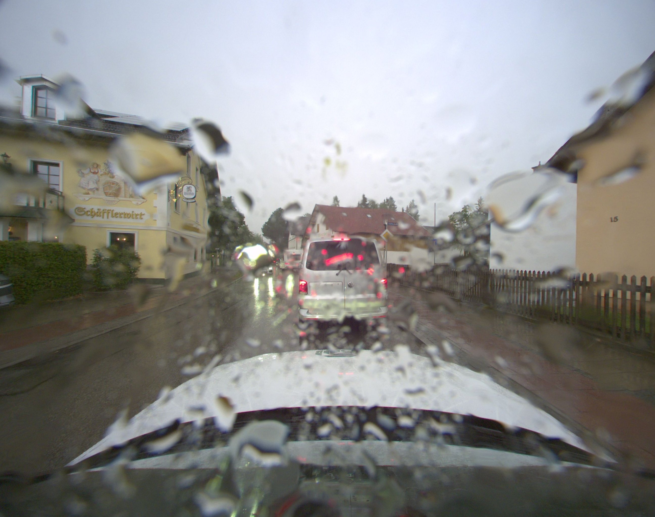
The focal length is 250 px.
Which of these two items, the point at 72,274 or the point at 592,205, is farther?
the point at 72,274

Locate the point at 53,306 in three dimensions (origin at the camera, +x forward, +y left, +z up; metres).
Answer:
(8.16, 9.26, -1.62)

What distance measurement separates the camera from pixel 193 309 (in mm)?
7693

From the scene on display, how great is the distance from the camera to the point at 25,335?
4992 mm

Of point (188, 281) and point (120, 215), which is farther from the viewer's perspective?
point (188, 281)

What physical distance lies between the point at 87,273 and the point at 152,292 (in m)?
2.71

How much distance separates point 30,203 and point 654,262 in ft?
64.3

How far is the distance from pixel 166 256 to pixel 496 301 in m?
14.0

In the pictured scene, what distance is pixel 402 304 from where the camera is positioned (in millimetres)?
7424

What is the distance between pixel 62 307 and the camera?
850 centimetres

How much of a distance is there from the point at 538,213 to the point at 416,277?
1268 cm

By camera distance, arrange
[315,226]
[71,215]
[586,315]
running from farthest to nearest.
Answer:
1. [315,226]
2. [71,215]
3. [586,315]

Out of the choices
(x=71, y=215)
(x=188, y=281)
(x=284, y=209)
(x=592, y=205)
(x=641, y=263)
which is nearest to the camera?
(x=641, y=263)

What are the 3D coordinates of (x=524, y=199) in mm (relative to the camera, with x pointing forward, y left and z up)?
(20926, -16455, 4884)

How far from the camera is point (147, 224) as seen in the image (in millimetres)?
11971

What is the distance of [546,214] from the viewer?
1647 centimetres

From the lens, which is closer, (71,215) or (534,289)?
(534,289)

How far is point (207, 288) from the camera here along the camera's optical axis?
12.0 metres

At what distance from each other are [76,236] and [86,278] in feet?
11.0

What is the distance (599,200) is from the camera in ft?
21.0

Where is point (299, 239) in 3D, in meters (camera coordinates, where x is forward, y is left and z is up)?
(56.45, 7.54, 4.08)

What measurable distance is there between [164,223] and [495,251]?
2221 centimetres

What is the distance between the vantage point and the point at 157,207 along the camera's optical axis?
1204cm
